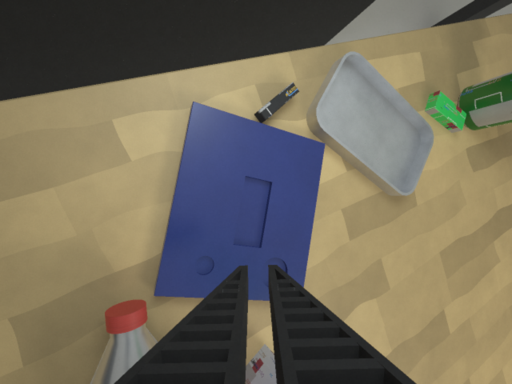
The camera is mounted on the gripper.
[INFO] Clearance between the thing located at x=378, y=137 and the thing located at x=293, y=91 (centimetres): 2.5
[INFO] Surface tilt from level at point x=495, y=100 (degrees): 90
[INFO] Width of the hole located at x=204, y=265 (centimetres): 1.9
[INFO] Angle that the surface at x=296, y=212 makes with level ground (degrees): 0
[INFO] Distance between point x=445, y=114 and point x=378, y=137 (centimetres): 12.8
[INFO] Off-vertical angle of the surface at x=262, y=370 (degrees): 0
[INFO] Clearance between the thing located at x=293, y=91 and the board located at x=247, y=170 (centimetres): 0.4
